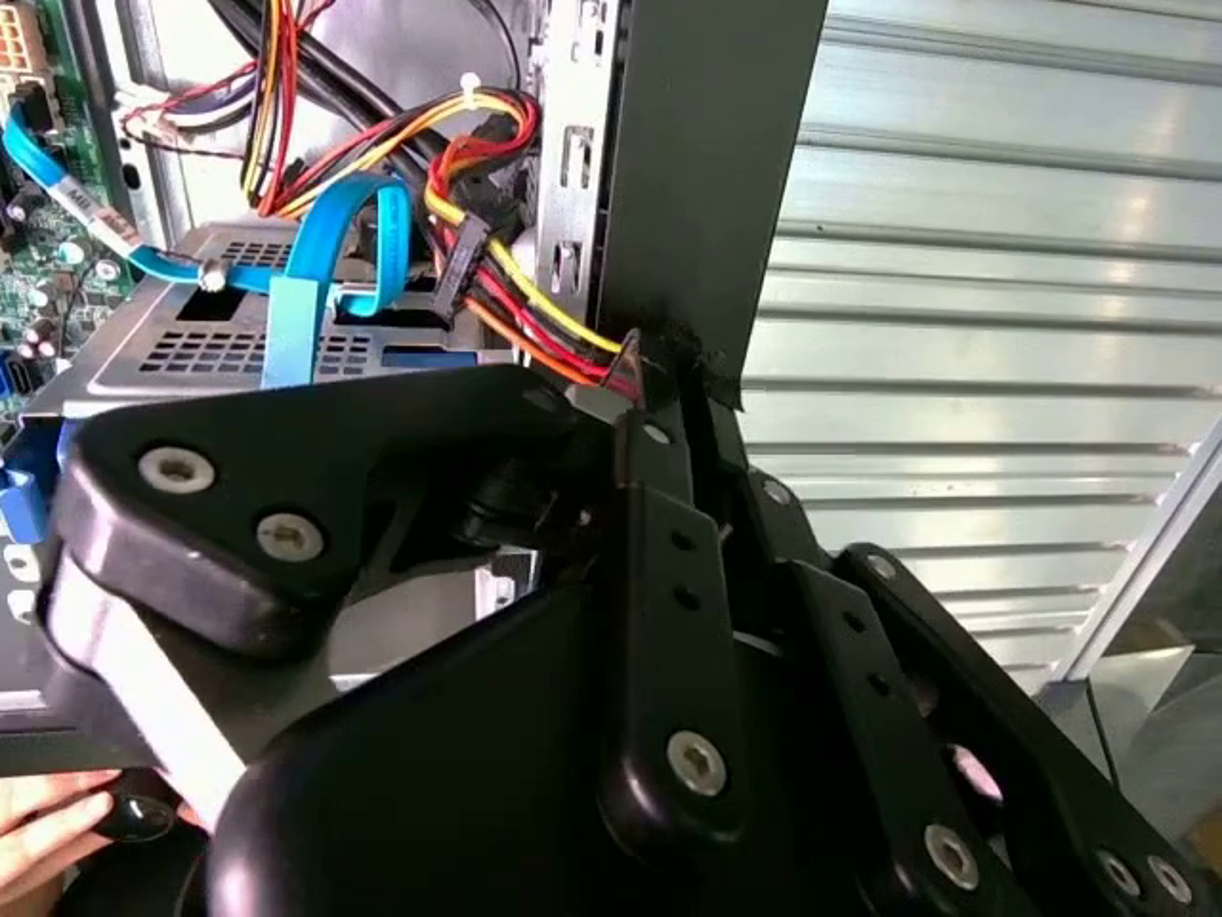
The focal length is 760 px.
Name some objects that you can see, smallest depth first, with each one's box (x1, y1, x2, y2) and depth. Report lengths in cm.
- blue flat cable: [262, 172, 411, 388]; 13.2 cm
- black cable connector: [433, 214, 491, 321]; 15.0 cm
- red and yellow wire: [241, 0, 330, 216]; 22.2 cm
- blue flat cable: [2, 103, 411, 315]; 22.8 cm
- black cable connector: [10, 82, 55, 138]; 23.6 cm
- green circuit board: [0, 0, 132, 413]; 27.6 cm

